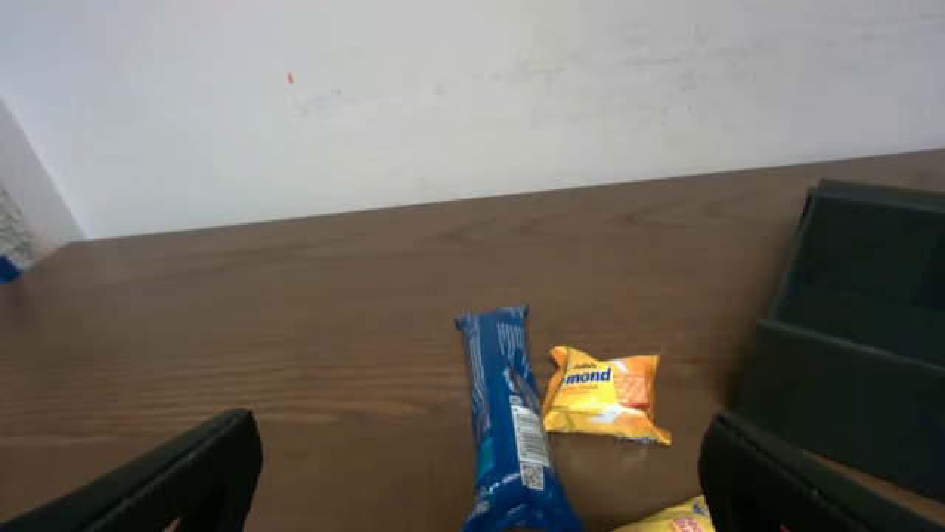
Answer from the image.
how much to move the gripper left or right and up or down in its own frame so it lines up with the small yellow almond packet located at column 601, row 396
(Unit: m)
right by 0.07; down by 0.12
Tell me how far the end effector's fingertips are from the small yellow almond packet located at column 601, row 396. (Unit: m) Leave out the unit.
0.20
